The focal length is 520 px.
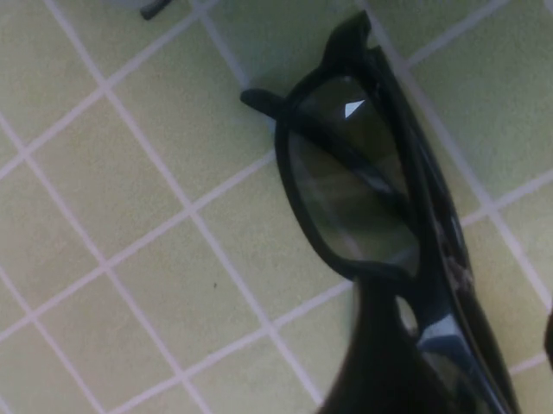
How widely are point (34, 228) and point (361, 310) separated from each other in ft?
0.463

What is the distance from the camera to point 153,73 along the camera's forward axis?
0.557 feet

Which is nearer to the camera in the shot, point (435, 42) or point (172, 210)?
point (435, 42)

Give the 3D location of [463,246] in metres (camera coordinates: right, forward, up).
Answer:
(0.057, 0.160, -0.009)

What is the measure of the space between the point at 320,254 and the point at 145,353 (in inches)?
3.12

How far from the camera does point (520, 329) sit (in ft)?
0.552

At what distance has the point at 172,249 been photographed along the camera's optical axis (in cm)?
18.5

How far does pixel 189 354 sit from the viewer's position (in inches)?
7.63

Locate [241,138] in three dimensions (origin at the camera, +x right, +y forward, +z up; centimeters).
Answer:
(-1.1, 17.0, 2.6)

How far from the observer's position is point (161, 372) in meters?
0.198

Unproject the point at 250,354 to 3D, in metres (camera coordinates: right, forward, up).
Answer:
(-0.009, 0.192, -0.050)

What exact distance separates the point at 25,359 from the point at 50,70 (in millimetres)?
113

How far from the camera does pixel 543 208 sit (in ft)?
0.517

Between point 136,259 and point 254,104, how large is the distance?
0.230 feet

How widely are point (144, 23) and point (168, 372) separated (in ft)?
0.404

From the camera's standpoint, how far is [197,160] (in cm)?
17.4

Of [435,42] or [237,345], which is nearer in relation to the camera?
[435,42]

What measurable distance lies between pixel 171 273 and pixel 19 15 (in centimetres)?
9.9

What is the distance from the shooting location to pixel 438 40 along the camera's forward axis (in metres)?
0.154

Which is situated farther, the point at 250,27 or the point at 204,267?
the point at 204,267

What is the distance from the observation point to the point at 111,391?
0.205m
